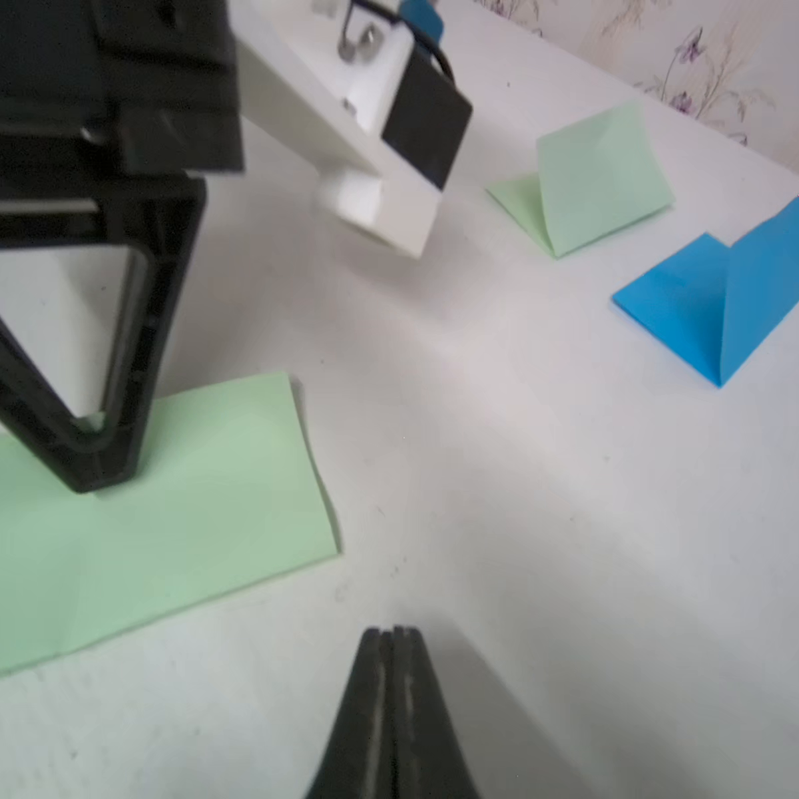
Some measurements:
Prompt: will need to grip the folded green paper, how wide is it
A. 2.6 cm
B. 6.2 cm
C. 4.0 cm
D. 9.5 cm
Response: B.

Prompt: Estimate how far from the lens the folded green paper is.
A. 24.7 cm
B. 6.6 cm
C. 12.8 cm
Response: A.

